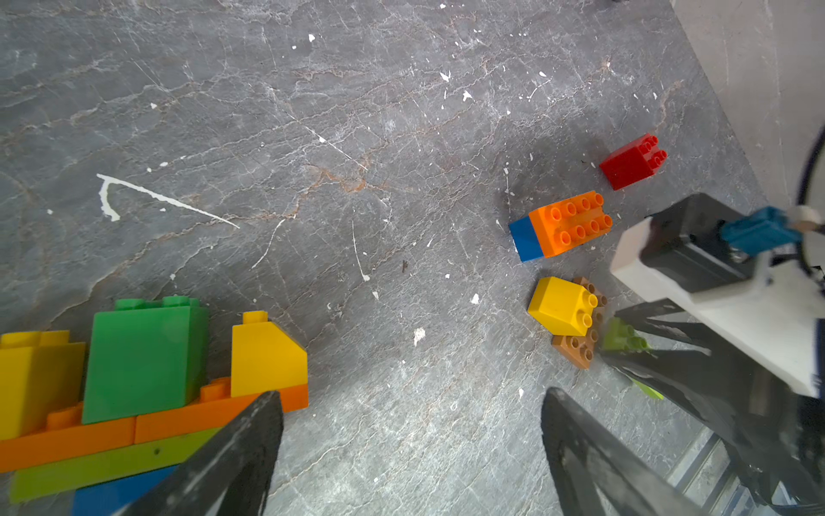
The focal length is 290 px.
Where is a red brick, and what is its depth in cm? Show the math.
Pixel: (634, 161)
Edges: (625, 145), (643, 179)
Span in pixels = √((643 - 625)² + (179 - 145)²) = 38 px
Physical span ≈ 3.5 cm
Depth = focal length · physical span / span in pixels = 290 · 3.5 / 38 = 26.7 cm
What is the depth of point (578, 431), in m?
0.076
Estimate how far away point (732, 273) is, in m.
0.121
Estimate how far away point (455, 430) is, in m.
0.187
